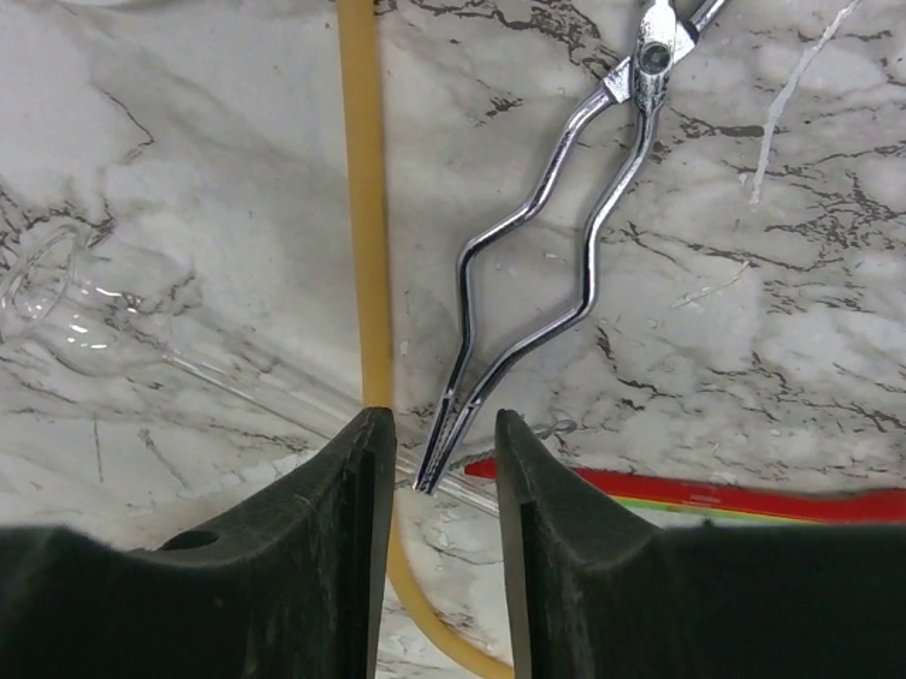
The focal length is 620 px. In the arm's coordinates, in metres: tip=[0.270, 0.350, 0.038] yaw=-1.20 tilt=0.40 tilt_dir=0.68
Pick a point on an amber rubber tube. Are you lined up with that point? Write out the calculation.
Amber rubber tube: pixel (363, 152)
Going straight down, the gripper lands at: (455, 378)
Error right in the image ≈ -0.020 m
Error up in the image ≈ 0.060 m
Image right, in the arm's axes = (cos(yaw), sin(yaw)) = (cos(-1.20), sin(-1.20)) = (0.362, -0.932)
Image up, in the arm's axes = (-sin(yaw), cos(yaw)) = (0.932, 0.362)
Move = error right * image right + error up * image up = -0.020 * (0.362, -0.932) + 0.060 * (0.932, 0.362) = (0.049, 0.040) m
Target = tip + move = (0.270, 0.350) + (0.049, 0.040) = (0.319, 0.390) m
Length of the move = sqrt(0.049^2 + 0.040^2) = 0.063 m
Lined up (within 0.02 m)? 0.063 >= 0.02, so no
